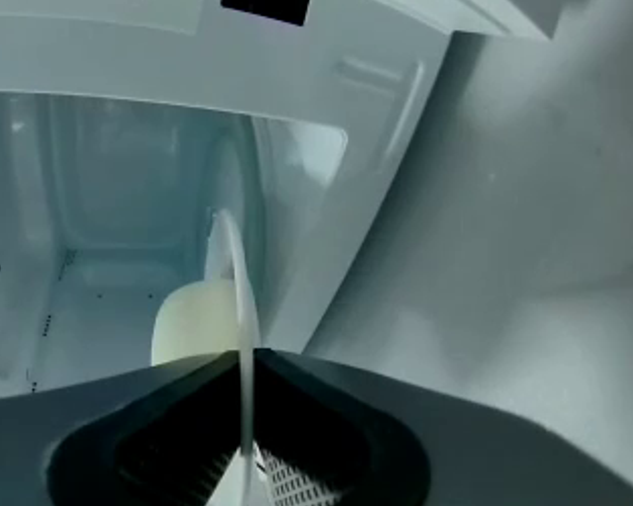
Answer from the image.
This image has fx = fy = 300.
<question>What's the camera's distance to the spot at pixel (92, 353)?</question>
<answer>25.9cm.</answer>
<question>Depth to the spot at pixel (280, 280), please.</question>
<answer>13.1cm.</answer>
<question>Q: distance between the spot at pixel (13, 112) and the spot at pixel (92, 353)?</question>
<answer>25.4cm.</answer>
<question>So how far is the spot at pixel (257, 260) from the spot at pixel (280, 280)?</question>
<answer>2.2cm.</answer>
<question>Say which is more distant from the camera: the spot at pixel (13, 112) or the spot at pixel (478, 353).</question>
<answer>The spot at pixel (13, 112).</answer>
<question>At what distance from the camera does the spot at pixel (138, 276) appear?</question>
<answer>35.4cm.</answer>
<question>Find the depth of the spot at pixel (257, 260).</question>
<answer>14.7cm.</answer>
